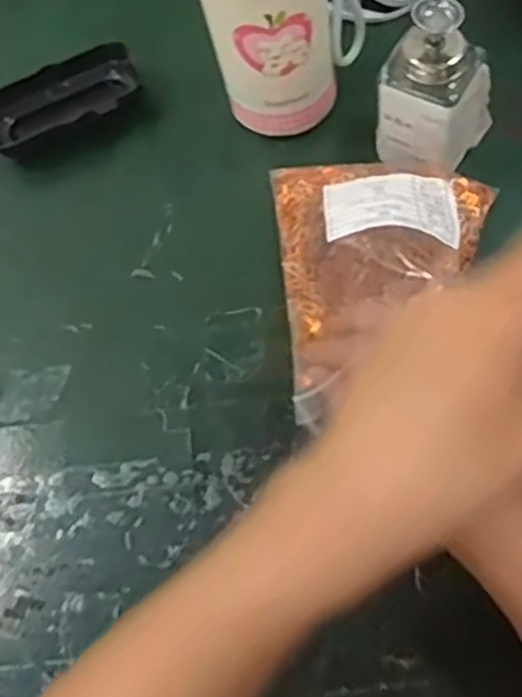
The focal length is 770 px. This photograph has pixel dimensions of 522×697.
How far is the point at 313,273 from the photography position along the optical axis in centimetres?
45.5

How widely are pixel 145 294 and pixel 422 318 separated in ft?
0.84

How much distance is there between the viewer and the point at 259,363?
1.500 feet

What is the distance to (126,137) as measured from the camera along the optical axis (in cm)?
53.8

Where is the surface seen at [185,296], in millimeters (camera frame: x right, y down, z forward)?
(-44, -34, 480)

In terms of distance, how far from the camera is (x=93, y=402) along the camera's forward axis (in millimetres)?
465

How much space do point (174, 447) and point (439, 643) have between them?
0.551ft

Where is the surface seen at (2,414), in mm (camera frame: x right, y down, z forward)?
(-144, 34, 469)

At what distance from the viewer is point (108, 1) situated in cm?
58.5

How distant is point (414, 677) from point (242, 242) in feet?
0.83

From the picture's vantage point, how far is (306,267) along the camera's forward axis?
456 millimetres

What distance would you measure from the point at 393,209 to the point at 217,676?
9.45 inches

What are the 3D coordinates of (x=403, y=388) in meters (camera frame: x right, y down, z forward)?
(0.048, 0.012, 0.258)

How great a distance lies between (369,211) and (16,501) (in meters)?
0.25

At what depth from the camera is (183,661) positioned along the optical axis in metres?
0.29

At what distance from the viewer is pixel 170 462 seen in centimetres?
44.5

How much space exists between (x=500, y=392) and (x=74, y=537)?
269 millimetres

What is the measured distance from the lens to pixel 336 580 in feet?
0.87
